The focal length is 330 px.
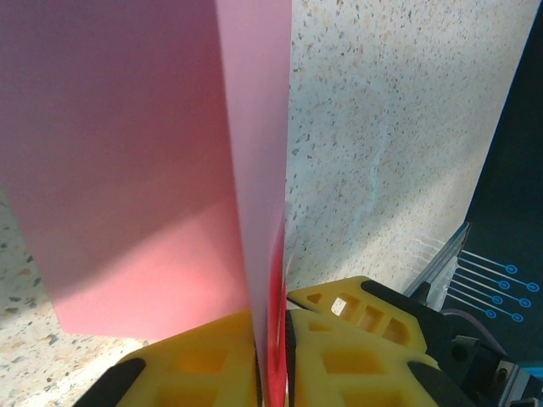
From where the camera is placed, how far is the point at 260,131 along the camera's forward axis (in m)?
0.12

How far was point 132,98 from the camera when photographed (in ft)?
0.28

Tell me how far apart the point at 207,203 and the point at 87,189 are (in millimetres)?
40

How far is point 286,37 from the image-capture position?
0.12 m

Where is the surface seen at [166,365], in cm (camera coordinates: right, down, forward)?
(-2.0, 3.0, 6.1)

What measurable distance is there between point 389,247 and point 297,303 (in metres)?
0.17

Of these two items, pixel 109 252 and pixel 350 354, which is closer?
pixel 350 354

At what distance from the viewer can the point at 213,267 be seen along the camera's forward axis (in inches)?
5.04

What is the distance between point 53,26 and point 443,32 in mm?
241

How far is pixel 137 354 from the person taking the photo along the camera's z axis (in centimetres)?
6.5

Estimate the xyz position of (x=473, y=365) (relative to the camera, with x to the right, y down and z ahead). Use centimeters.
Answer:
(8.6, 6.9, 13.9)

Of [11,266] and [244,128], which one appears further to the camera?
[244,128]

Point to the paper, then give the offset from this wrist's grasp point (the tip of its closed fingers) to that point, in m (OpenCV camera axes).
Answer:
(126, 170), offset (-0.041, -0.043, -0.002)

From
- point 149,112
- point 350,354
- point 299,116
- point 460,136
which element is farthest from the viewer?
point 460,136

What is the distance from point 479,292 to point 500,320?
2.40 inches

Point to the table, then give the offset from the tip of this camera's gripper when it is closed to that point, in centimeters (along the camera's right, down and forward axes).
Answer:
[383, 127], offset (6.8, -8.1, 11.2)

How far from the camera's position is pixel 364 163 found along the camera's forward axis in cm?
20.2

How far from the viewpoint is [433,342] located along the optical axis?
12.9 centimetres

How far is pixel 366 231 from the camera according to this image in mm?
244
